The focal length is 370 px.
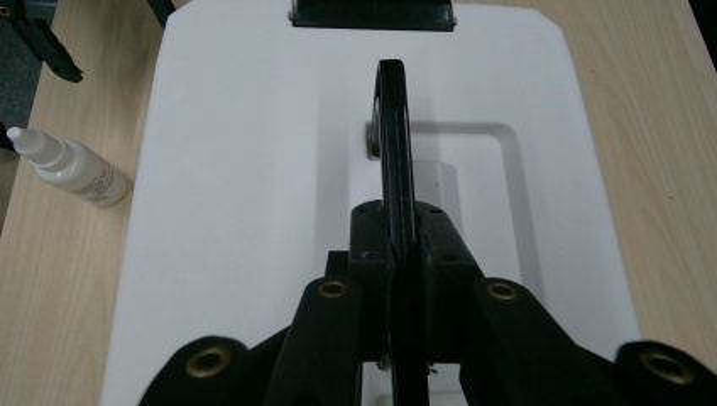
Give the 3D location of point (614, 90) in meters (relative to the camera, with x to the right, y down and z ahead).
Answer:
(0.236, -0.103, 0.335)

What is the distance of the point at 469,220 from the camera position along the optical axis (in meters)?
0.139

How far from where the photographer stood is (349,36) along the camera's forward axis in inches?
6.06

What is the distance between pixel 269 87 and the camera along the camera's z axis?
146 mm

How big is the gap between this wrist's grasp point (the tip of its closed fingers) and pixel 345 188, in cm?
2.0

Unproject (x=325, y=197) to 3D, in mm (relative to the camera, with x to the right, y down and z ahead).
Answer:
(-10, -2, 119)

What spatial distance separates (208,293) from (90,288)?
0.189 metres

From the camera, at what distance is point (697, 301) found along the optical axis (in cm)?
28.4

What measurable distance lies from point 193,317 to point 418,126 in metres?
0.106

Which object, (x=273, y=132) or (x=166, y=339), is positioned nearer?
(x=166, y=339)

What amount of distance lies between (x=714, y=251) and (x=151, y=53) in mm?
495

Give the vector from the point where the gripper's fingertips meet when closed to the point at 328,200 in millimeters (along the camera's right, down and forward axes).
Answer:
(-18, -7, 6)

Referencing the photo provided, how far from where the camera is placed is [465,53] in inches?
6.26

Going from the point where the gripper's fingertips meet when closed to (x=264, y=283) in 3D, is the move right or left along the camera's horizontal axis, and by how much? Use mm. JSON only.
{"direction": "left", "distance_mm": 37}

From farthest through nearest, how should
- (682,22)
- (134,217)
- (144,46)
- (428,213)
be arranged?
(682,22) → (144,46) → (134,217) → (428,213)

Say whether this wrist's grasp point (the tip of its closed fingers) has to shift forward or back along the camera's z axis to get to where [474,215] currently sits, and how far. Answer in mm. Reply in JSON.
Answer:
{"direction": "forward", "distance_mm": 29}

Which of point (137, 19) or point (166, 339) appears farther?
point (137, 19)

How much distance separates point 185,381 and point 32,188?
1.005 feet

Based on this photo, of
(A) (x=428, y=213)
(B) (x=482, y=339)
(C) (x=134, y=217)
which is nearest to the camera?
(B) (x=482, y=339)

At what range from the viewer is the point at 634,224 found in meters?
0.298

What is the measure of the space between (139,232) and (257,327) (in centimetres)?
6.0

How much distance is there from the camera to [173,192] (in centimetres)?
13.0

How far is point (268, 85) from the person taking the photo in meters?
0.146

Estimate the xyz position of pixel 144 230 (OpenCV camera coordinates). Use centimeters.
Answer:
(-7.3, 1.0, 12.5)

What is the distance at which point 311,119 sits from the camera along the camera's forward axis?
13.4 cm

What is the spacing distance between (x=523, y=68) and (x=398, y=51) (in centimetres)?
5.5
